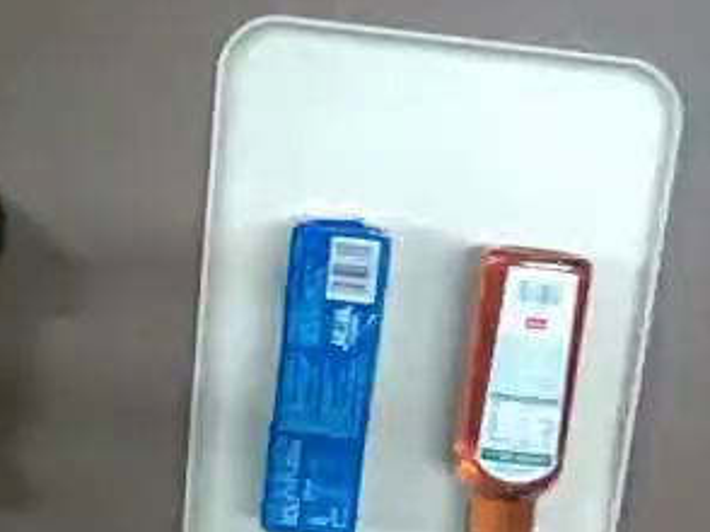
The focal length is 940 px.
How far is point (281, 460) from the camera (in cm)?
51.9
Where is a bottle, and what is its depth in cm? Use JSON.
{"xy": [530, 308], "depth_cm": 49.9}
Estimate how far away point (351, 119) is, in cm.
54.0
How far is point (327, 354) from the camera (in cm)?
50.8
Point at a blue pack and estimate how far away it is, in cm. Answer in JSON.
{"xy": [341, 257], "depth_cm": 49.8}
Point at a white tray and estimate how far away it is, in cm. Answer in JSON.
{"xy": [464, 148], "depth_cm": 54.3}
